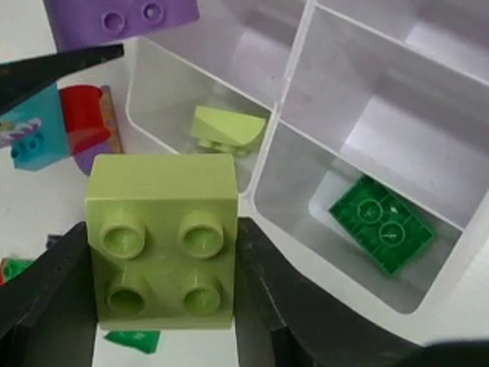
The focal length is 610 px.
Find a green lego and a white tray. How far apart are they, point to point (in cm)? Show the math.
Green lego: at (160, 211), depth ~ 12.7 cm
White tray: at (399, 20), depth ~ 31.8 cm
Gap across the image ~ 14.2 cm
Depth gap = 31.8 - 12.7 = 19.1 cm
Distance = sqrt(gap across the image**2 + depth gap**2) = sqrt(14.2**2 + 19.1**2) = 23.8 cm
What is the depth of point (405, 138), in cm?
33.1
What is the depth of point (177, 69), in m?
0.363
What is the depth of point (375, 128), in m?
0.340
